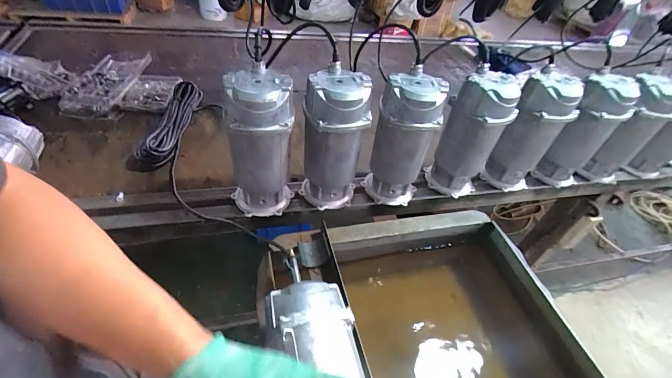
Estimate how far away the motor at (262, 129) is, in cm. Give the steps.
Opposite edges: (255, 62), (264, 217)
True size ≈ 31.8 cm
Size in the image = sqrt((264 - 255)^2 + (217 - 62)^2) = 155 px
Focal length ≈ 330 px
Distance from the camera = focal length * true size / size in the image = 330 * 31.8 / 155 = 67.7 cm
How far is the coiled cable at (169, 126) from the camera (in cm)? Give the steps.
Opposite edges: (196, 85), (140, 172)
True size ≈ 28.4 cm
Size in the image = sqrt((196 - 140)^2 + (172 - 85)^2) = 103 px
Distance from the camera = focal length * true size / size in the image = 330 * 28.4 / 103 = 91.0 cm
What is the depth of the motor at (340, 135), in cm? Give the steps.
Opposite edges: (339, 61), (334, 209)
True size ≈ 32.1 cm
Size in the image = sqrt((339 - 334)^2 + (209 - 61)^2) = 148 px
Distance from the camera = focal length * true size / size in the image = 330 * 32.1 / 148 = 71.6 cm
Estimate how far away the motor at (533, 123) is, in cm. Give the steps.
Opposite edges: (565, 73), (505, 191)
True size ≈ 33.6 cm
Size in the image = sqrt((565 - 505)^2 + (191 - 73)^2) = 132 px
Distance from the camera = focal length * true size / size in the image = 330 * 33.6 / 132 = 84.0 cm
